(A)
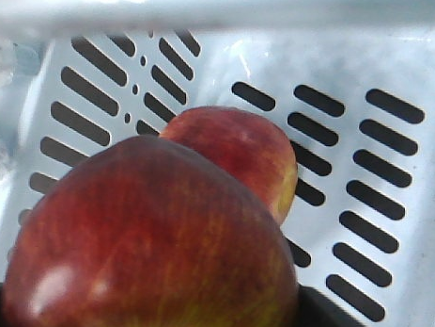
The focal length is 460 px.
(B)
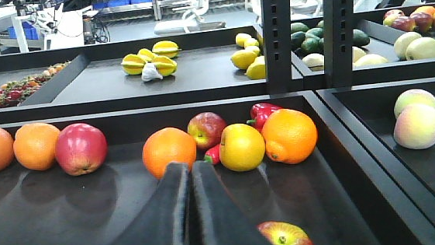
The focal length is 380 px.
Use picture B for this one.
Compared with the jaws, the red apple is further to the right in the image.
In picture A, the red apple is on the left.
